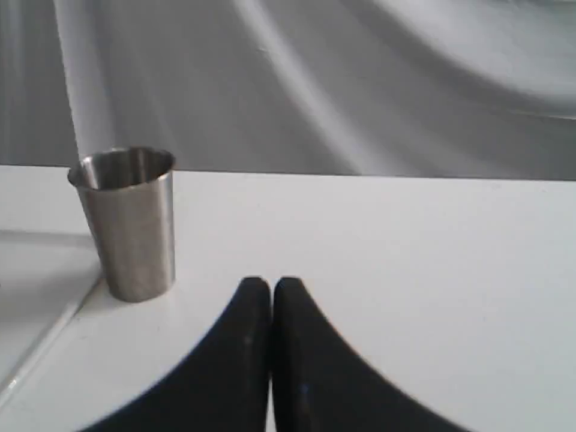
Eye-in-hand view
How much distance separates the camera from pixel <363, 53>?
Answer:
It's roughly 114.1 centimetres from the lens.
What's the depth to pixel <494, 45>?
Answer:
Pixel <494, 45> sits about 110.9 centimetres away.
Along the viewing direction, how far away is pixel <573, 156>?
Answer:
Its depth is about 120.9 centimetres.
